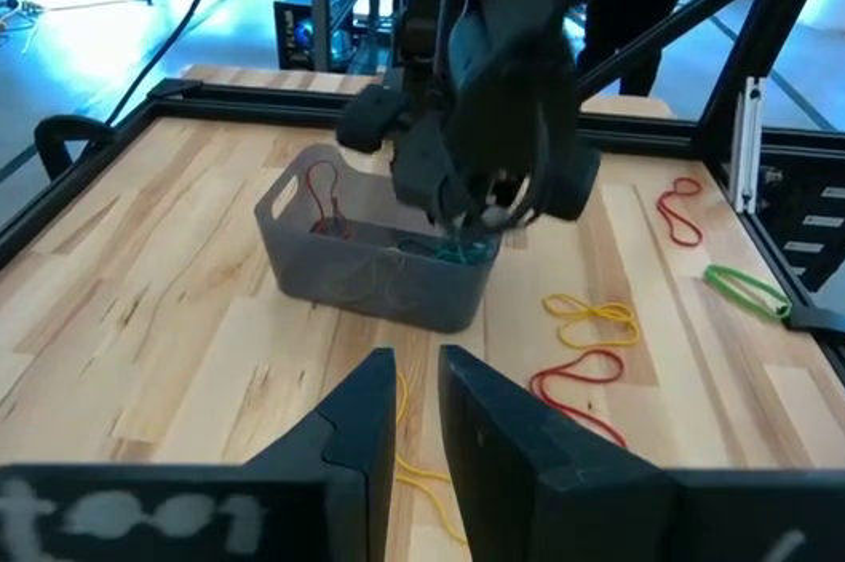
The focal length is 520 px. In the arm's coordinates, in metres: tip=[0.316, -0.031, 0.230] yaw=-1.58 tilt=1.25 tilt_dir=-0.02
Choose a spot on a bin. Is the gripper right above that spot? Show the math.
Bin: at (374, 264)
Where the gripper would land: below the image
Gap right in the image ≈ -0.004 m
Gap up in the image ≈ 0.241 m
Image right, in the arm's axes = (cos(yaw), sin(yaw)) = (cos(-1.58), sin(-1.58)) = (-0.009, -1.000)
Image up, in the arm's axes = (-sin(yaw), cos(yaw)) = (1.000, -0.009)
Move = gap right × image right + gap up × image up = -0.004 × (-0.009, -1.000) + 0.241 × (1.000, -0.009) = (0.241, 0.002) m
Target = tip + move = (0.316, -0.031) + (0.241, 0.002) = (0.557, -0.029) m
Distance to move = √(0.241² + 0.002²) = 0.241 m
Lined up (within 0.02 m)? 0.241 ≥ 0.02, so no
